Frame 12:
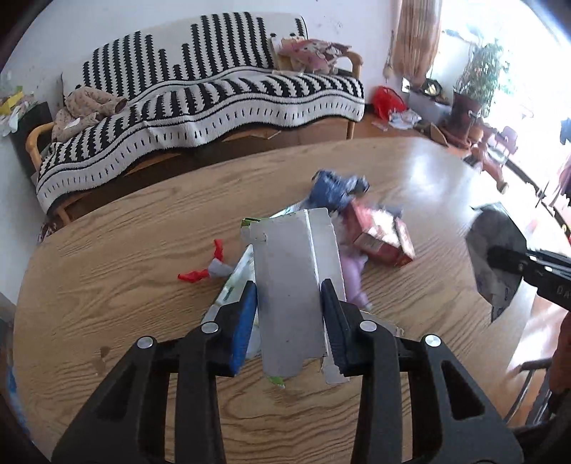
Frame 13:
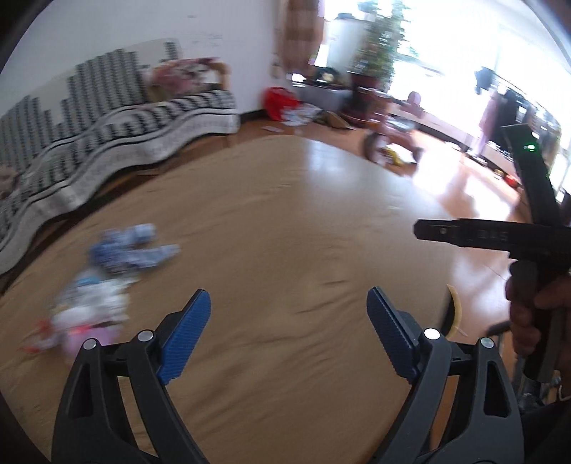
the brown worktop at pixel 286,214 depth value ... 330 mm
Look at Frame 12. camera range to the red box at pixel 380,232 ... 224 mm
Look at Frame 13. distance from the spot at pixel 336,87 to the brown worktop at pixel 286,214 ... 2442 mm
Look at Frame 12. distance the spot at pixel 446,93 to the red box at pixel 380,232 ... 2823 mm
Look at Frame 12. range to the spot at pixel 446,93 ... 1663 mm
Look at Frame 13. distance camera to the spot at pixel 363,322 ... 212 mm
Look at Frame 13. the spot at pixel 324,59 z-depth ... 2069 mm
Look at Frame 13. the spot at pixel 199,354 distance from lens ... 180 mm
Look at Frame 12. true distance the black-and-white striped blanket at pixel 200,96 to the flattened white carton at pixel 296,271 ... 850 mm
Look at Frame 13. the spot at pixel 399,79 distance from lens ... 2157 mm
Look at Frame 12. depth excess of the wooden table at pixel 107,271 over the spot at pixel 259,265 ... 99 mm
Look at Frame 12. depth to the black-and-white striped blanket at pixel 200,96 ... 682 mm
